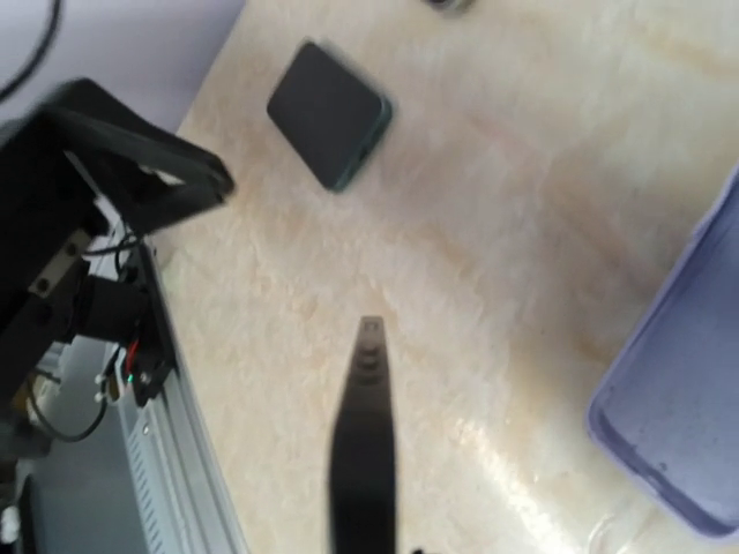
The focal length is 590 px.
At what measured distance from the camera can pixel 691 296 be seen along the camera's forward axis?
0.660 ft

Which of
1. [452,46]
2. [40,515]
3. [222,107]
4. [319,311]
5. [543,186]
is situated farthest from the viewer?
[40,515]

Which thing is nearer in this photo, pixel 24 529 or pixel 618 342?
pixel 618 342

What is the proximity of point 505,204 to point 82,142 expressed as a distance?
0.19 m

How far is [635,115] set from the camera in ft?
0.78

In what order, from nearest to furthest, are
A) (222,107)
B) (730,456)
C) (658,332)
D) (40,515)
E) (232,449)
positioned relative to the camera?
(730,456), (658,332), (232,449), (222,107), (40,515)

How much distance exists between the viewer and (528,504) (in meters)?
0.23

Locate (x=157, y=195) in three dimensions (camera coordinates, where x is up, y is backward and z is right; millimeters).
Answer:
(32, -222, -81)

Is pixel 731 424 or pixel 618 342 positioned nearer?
pixel 731 424

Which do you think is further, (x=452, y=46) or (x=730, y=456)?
(x=452, y=46)

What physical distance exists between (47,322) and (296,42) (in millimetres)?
372

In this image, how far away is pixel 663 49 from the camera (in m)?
0.23

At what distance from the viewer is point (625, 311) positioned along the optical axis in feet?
0.73

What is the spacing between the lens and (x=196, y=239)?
543 mm

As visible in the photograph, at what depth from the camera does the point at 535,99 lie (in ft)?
0.93

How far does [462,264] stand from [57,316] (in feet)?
0.62

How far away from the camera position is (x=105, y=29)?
612 mm

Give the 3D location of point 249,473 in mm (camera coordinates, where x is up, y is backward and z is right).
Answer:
(-134, -386, -77)

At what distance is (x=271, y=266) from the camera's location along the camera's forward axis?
430mm

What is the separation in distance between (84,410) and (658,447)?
2.151ft

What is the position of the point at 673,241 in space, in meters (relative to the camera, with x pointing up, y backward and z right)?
(0.014, -0.215, 0.122)

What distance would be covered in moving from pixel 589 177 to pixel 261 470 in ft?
0.89

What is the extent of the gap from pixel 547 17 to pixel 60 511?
2.434 feet
